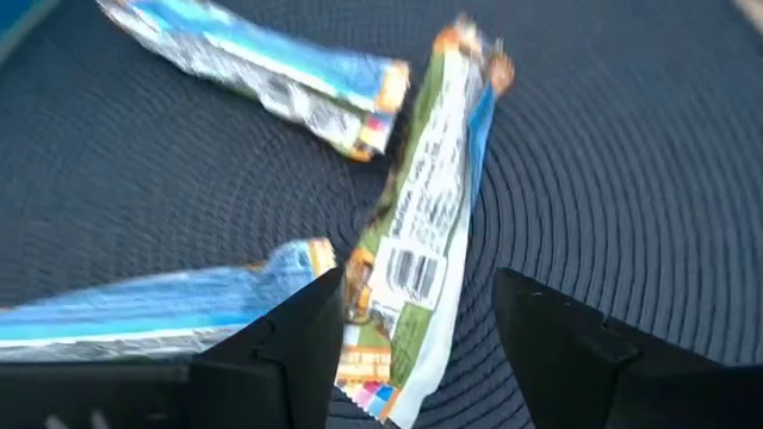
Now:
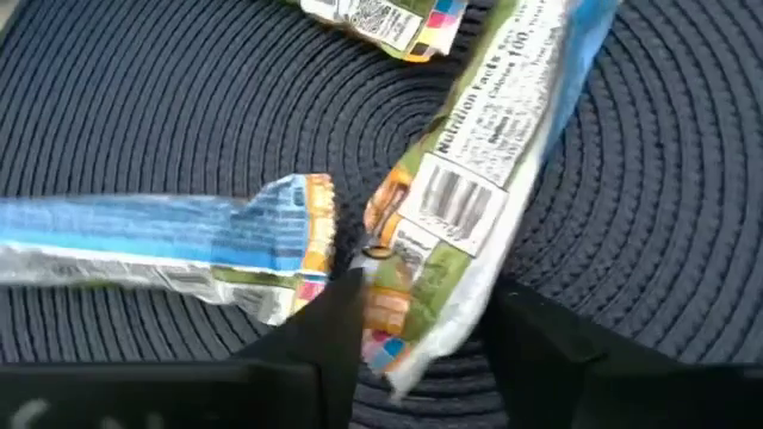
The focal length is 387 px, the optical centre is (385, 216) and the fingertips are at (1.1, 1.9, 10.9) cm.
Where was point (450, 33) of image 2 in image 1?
[384, 137]
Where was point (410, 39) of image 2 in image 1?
[355, 140]
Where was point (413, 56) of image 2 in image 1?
[358, 155]
